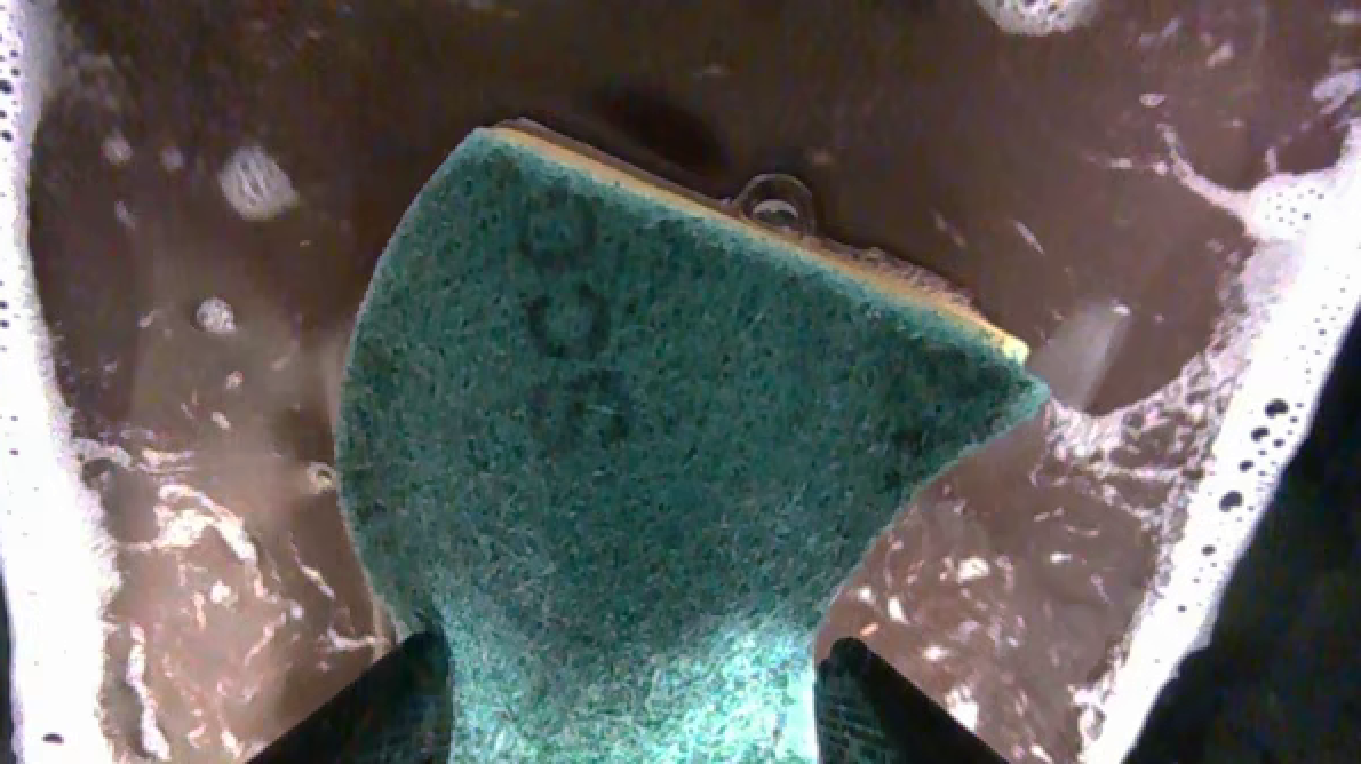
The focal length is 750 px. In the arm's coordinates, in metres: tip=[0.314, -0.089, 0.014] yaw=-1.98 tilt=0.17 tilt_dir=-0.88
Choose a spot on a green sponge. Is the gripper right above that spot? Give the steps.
Green sponge: at (657, 403)
Where the gripper would land: (628, 675)
Gap right in the picture ≈ 0.002 m
Gap up in the picture ≈ 0.039 m
Picture right, in the arm's axes = (cos(yaw), sin(yaw)) = (cos(-1.98), sin(-1.98)) = (-0.398, -0.917)
Picture up, in the arm's axes = (-sin(yaw), cos(yaw)) = (0.917, -0.398)
Move = gap right × picture right + gap up × picture up = 0.002 × (-0.398, -0.917) + 0.039 × (0.917, -0.398) = (0.035, -0.017) m
New position = tip + move = (0.314, -0.089) + (0.035, -0.017) = (0.349, -0.106) m
Distance to move = √(0.035² + (-0.017)²) = 0.039 m
Lined up (within 0.02 m)? 0.039 ≥ 0.02, so no
